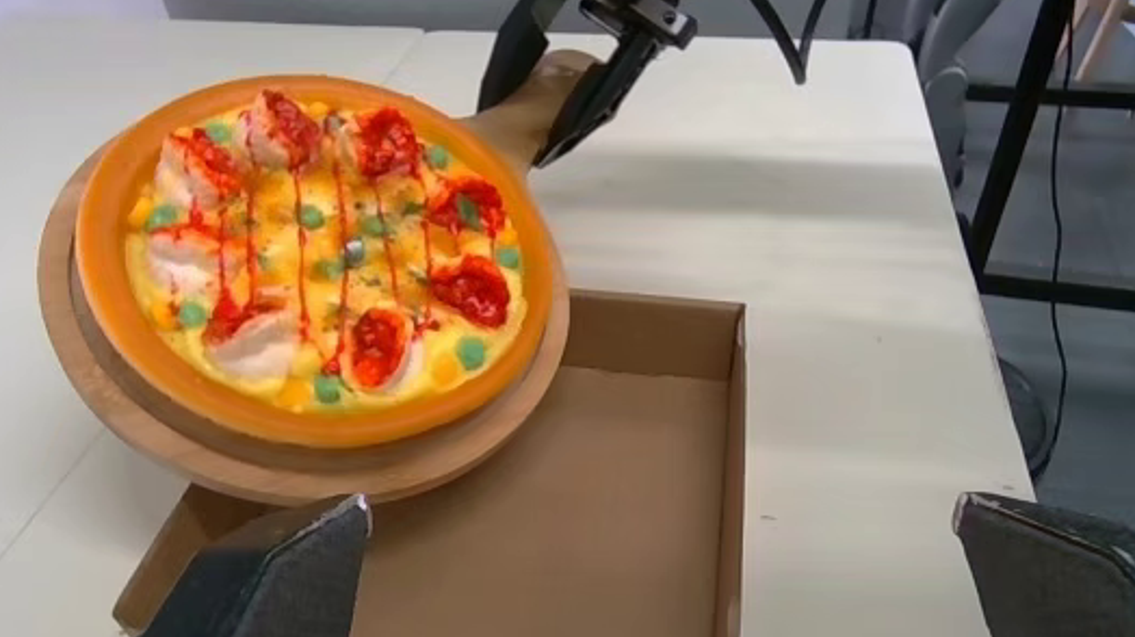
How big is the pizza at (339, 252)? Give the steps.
True span: about 14.2 cm
Edge pixels: (124, 252), (523, 252)
Span in pixels = 523 - 124 = 399 px
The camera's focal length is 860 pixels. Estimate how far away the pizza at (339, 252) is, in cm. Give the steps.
Distance = focal length * true span / span in pixels = 860 * 14.2 / 399 = 30.6 cm
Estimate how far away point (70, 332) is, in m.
0.288
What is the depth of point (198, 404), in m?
0.271
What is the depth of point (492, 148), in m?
0.359
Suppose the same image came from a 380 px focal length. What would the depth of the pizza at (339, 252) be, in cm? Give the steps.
Distance = focal length * true span / span in pixels = 380 * 14.2 / 399 = 13.5 cm
